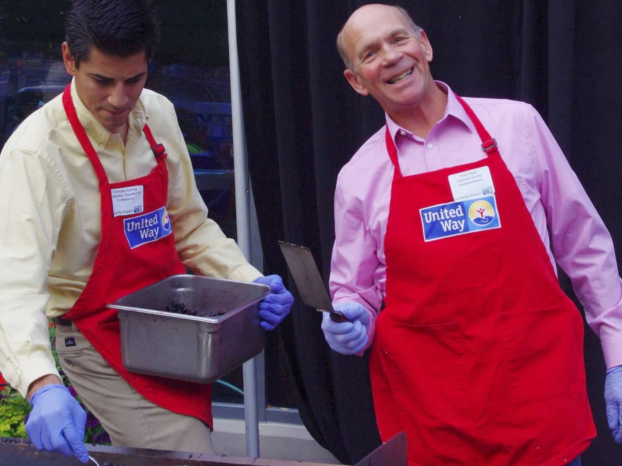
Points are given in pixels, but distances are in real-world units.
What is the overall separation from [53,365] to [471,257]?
0.96 metres

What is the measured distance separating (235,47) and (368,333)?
143 cm

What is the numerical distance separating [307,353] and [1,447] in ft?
4.78

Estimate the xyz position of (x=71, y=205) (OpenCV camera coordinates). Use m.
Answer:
(-0.58, -0.07, 2.06)

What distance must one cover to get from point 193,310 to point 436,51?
4.50 ft

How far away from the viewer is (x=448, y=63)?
3023 millimetres

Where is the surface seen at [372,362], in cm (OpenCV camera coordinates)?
(16, 34, 220)

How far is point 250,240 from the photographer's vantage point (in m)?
3.35

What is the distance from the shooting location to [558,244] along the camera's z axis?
6.92 feet

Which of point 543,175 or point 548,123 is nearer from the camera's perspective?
point 543,175

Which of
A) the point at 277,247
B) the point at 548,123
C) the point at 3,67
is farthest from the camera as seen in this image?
the point at 3,67

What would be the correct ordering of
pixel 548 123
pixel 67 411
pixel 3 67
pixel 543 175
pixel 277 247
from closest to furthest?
pixel 67 411 < pixel 543 175 < pixel 548 123 < pixel 277 247 < pixel 3 67

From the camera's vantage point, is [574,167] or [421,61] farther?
[574,167]

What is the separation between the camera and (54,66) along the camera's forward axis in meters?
4.06

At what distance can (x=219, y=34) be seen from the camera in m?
3.75

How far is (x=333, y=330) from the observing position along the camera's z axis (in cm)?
207

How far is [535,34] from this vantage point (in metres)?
2.84

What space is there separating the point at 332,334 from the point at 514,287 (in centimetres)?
46

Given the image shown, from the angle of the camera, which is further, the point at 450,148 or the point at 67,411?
the point at 450,148

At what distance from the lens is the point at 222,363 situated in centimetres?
207

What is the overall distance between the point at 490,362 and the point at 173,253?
0.93 meters

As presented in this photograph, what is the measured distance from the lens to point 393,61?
2.10m

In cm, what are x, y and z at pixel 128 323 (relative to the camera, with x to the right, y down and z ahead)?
(-45, 22, 209)
